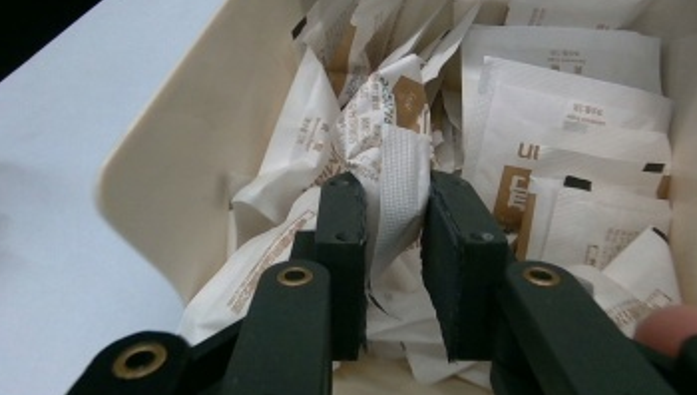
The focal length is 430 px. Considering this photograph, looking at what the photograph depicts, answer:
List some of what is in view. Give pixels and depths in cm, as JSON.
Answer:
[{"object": "packet", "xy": [389, 176], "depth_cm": 9.1}]

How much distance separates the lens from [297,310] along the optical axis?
0.205 ft

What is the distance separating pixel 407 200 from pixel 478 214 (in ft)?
0.053

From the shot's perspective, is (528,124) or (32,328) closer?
(528,124)

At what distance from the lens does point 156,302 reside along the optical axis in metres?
0.205

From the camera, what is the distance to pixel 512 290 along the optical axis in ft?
0.222

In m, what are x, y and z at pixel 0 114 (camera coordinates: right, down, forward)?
(-0.270, -0.065, 0.338)

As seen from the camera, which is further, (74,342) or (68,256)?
(68,256)

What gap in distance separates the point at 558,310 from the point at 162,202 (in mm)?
91

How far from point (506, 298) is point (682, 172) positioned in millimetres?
92

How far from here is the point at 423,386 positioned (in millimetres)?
122

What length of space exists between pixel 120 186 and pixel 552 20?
0.481ft

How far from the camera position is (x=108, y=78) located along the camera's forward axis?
33.3 cm

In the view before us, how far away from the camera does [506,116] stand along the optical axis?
0.123 m

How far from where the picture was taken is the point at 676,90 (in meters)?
0.133

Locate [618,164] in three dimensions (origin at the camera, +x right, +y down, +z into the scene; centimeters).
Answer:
(7.5, -0.9, 11.8)

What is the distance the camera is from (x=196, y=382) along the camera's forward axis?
62 mm

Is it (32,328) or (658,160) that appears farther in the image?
(32,328)
